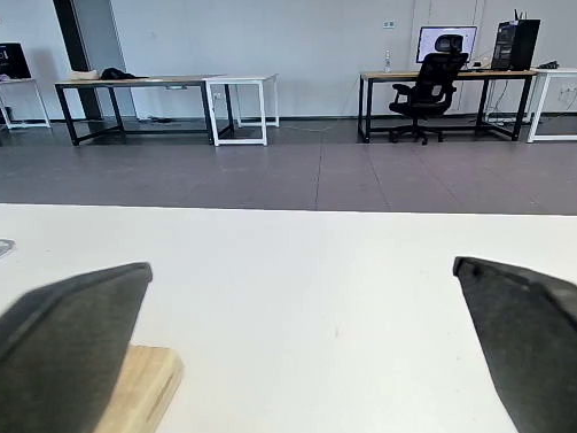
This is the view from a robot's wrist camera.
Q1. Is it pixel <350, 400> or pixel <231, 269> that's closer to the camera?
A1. Pixel <350, 400>

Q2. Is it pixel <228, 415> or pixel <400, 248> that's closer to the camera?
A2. Pixel <228, 415>

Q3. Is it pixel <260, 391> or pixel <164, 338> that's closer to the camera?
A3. Pixel <260, 391>

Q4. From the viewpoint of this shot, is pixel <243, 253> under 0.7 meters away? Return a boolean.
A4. True

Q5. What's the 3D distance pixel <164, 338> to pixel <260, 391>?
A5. 0.091 meters

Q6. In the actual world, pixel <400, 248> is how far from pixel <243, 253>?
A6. 0.160 meters

